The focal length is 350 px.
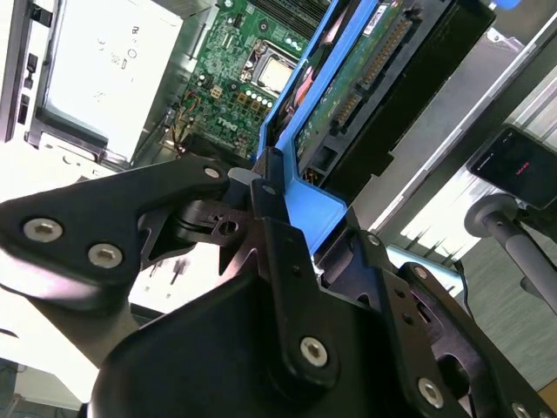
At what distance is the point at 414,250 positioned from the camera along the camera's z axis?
1.899 ft

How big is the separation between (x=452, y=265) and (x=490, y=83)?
0.402m

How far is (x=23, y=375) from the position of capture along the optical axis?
6.498 feet

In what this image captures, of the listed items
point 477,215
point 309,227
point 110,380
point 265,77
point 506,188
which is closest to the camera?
point 110,380

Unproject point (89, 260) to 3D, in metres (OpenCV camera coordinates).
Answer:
(-0.036, 0.010, 0.065)

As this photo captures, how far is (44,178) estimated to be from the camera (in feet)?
0.995

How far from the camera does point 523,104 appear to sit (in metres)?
0.450

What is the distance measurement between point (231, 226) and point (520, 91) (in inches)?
10.79

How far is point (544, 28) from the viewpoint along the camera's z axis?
25.0 cm

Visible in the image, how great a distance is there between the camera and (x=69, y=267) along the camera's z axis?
62mm

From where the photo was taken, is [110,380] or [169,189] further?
[169,189]

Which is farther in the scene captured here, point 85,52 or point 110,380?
point 85,52

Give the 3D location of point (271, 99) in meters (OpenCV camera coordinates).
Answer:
(-0.007, -0.131, 0.420)

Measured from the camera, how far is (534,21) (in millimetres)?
260

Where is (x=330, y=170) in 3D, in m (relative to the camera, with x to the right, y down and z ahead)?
(0.020, -0.014, 0.132)

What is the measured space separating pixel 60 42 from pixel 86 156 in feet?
0.288

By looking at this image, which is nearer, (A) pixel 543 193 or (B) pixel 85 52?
(B) pixel 85 52

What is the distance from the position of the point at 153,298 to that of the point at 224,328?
24.47 inches

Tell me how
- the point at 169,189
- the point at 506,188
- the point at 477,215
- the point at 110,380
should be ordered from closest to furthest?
the point at 110,380, the point at 169,189, the point at 506,188, the point at 477,215

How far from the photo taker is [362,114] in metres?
0.121

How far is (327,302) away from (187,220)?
4.9cm

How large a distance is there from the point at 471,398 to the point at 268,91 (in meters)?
0.378

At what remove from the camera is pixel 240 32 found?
37.9 centimetres
